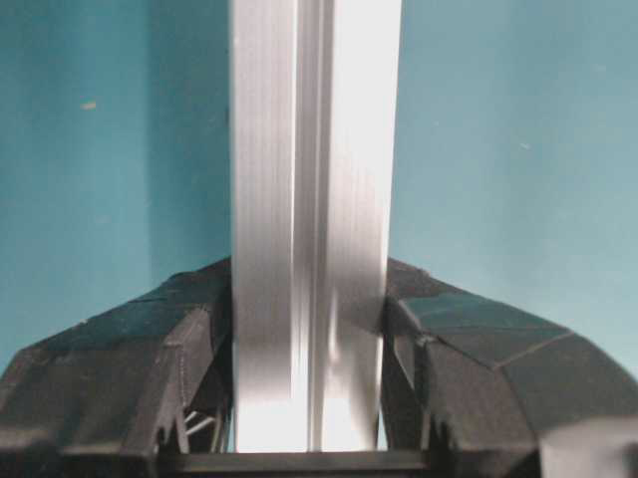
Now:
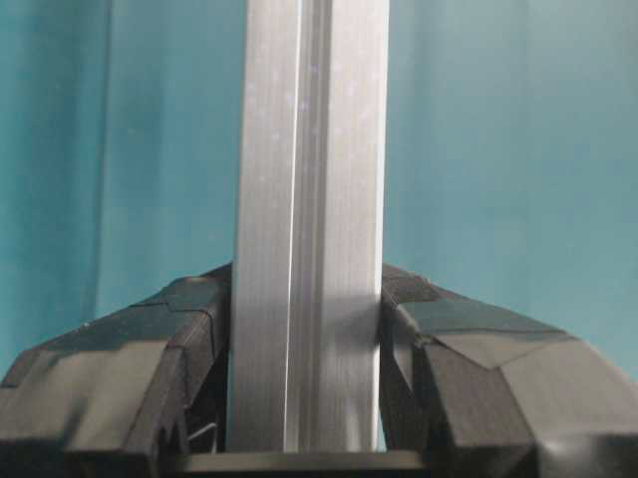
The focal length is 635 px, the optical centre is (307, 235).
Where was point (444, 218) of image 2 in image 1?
[574, 31]
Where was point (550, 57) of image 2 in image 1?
out of view
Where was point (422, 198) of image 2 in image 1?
out of view
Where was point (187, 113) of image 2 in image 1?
out of view
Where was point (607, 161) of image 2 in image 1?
out of view
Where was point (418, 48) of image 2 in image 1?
out of view
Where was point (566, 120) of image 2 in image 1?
out of view
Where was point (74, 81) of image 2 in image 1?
out of view
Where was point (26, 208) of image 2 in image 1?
out of view
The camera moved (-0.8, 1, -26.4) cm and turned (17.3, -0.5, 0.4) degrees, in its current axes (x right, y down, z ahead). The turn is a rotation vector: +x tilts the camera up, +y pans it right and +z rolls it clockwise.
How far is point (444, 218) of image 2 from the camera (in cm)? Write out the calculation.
In image 1: (574, 31)
Lens distortion: small
Without the rotation = (574, 31) rotated by (-17.3, 0.5, -0.4) degrees = (567, 227)
Shift in x = 567 - 444 = 123 px
Pixels from centre = 567 - 307 = 260 px
Depth = (focal length × move right - pixels from centre × move ahead) / shift = (635 × (-0.8) - 260 × (-26.4)) / 123 = (-508 - (-6864)) / 123 = 6356 / 123 = 51.7 cm
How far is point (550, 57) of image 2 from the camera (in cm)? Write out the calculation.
In image 1: out of view, so can't triangulate
Depth ≈ 52.9 cm
